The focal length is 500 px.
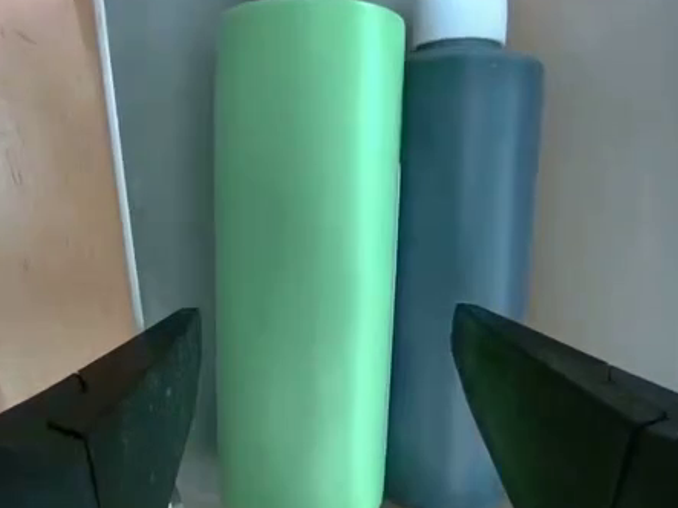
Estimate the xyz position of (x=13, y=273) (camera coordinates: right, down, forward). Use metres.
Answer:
(-0.090, 0.005, 0.129)

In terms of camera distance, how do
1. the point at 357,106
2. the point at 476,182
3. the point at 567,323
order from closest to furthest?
the point at 357,106 < the point at 476,182 < the point at 567,323

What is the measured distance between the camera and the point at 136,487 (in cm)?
7.1

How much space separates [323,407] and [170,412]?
46mm

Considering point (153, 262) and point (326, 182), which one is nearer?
point (326, 182)

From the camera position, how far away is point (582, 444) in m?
0.076

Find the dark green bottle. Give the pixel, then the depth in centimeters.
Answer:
[464,253], 13.5 centimeters

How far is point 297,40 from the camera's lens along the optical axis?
105 millimetres

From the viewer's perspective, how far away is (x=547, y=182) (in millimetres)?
154

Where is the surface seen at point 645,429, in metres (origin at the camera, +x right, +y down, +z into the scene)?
(0.037, 0.021, 0.065)

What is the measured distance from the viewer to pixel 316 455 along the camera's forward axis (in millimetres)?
122

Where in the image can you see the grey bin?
(625, 159)

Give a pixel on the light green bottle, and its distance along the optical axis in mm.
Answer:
[306, 239], 112 mm

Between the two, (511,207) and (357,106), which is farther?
(511,207)

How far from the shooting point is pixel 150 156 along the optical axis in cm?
14.1

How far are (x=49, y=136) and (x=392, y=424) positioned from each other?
12.6cm

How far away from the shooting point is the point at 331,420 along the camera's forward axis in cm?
12.2

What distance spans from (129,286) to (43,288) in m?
0.023

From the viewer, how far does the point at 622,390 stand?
7.4cm

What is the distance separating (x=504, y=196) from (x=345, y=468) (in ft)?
0.265
